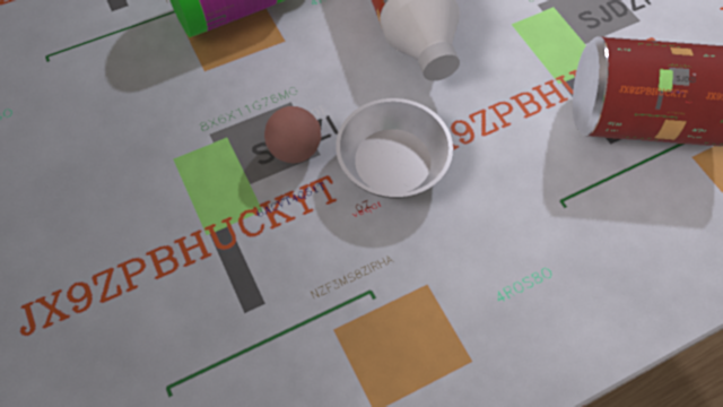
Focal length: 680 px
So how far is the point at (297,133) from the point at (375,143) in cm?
approx. 6.8 centimetres
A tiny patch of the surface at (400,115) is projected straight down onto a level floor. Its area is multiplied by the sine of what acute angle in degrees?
approx. 29 deg
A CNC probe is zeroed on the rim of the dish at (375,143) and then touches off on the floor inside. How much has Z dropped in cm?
approx. 2.1 centimetres
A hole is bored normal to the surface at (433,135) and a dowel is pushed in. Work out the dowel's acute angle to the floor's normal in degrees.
approx. 61 deg
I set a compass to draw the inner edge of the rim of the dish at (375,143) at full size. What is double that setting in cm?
approx. 8.0 centimetres
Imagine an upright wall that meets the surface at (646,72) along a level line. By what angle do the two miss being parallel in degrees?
approx. 70 deg
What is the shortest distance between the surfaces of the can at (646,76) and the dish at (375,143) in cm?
approx. 9.9 centimetres
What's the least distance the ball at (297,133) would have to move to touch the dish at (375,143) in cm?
approx. 1.3 centimetres
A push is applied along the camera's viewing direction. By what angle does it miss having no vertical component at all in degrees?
approx. 62 deg
